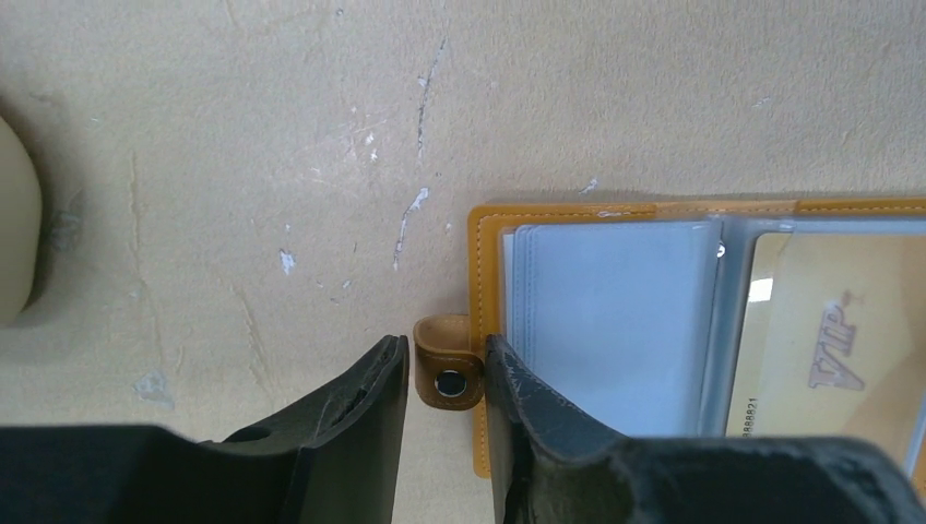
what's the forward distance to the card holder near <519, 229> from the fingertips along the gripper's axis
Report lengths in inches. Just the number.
0.9
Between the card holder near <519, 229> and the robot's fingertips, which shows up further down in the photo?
the robot's fingertips
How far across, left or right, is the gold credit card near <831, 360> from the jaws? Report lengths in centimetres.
12.0 to the right
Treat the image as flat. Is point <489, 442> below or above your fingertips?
below
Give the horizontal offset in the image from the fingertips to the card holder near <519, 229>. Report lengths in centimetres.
2.3 to the right
